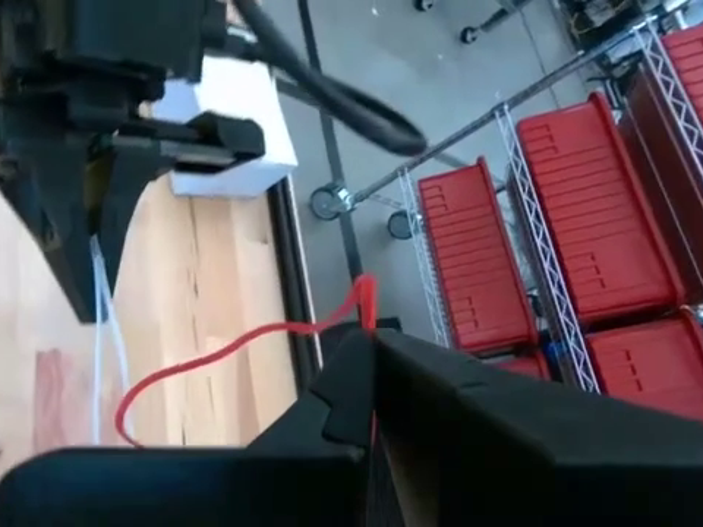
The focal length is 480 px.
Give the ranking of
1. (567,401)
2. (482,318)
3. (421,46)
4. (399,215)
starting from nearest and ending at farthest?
1. (567,401)
2. (482,318)
3. (399,215)
4. (421,46)

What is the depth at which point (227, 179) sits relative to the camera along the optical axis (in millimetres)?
461

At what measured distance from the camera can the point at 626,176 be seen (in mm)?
1148

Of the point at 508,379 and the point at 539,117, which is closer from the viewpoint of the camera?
the point at 508,379

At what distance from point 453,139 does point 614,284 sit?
1.899 ft

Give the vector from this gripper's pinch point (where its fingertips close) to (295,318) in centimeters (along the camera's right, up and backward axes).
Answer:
(-6.4, -3.9, -39.0)

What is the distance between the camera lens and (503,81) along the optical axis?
151.95 inches

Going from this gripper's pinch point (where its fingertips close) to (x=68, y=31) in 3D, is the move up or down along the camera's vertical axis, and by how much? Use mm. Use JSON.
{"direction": "up", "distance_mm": 98}

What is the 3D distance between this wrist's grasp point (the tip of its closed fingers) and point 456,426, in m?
0.05

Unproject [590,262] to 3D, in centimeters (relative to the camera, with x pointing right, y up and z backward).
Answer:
(54.4, 0.1, -111.2)

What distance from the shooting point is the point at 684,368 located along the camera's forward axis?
1005 millimetres

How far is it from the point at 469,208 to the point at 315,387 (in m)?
1.38

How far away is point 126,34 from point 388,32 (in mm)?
2852

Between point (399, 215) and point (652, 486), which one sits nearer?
point (652, 486)

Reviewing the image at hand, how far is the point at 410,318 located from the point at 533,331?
67.4 cm

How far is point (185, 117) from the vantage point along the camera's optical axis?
0.43m

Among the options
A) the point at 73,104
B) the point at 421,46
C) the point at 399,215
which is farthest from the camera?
the point at 421,46

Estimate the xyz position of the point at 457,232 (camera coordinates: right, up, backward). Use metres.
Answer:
(0.304, 0.091, -1.394)

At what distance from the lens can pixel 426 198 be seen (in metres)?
1.45

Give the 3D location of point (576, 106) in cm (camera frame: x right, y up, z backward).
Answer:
(57.1, 40.1, -124.1)

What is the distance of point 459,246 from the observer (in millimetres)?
1381

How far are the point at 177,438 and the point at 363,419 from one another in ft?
1.20

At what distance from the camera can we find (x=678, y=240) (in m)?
1.11

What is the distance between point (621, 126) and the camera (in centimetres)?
123.7

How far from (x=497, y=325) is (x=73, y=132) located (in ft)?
4.05

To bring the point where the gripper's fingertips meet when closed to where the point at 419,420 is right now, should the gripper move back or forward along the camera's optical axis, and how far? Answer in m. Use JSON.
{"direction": "back", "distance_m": 0.042}

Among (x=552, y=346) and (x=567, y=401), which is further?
(x=552, y=346)
